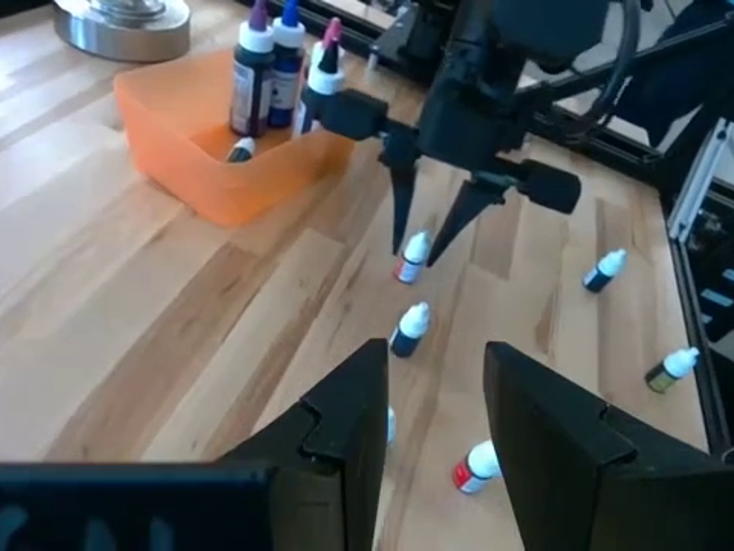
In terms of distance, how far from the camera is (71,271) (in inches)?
13.28

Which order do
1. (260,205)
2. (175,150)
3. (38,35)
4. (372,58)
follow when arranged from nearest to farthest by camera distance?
(175,150)
(260,205)
(38,35)
(372,58)

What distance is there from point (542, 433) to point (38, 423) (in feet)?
0.935

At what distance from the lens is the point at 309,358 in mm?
337

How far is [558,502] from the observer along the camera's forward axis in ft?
0.227

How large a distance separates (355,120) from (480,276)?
17.8cm

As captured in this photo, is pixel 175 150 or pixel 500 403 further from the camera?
pixel 175 150

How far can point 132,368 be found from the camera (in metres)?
0.303

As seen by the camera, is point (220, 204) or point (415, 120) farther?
point (415, 120)

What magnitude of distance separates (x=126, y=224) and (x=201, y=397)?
6.11 inches

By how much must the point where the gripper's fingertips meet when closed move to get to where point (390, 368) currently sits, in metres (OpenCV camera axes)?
(0.000, 0.045, 0.240)

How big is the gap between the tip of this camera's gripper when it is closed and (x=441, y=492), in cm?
22.0

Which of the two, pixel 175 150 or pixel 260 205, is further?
pixel 260 205

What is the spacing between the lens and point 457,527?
0.933ft

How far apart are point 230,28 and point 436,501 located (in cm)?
61.7

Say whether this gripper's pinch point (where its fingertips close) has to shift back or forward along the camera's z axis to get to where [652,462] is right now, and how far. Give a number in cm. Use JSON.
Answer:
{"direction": "back", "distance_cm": 5.2}

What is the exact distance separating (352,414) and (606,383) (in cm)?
38.0

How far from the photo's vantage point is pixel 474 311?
1.330 ft

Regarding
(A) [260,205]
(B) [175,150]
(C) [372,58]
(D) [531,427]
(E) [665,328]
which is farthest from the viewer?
(C) [372,58]

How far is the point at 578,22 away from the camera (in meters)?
0.253

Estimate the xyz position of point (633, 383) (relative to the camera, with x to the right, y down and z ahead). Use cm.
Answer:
(22.3, 9.0, 39.7)

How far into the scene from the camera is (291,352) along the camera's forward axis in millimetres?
337

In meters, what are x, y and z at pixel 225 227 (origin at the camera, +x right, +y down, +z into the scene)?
(-0.111, -0.038, 0.400)

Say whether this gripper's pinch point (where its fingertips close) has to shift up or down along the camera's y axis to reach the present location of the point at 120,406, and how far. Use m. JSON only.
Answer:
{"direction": "down", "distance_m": 0.053}

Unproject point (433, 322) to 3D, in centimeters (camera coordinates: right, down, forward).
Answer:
(5.3, 3.7, 38.6)

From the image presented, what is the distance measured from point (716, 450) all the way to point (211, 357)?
38.5cm

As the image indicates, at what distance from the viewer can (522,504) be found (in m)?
0.083
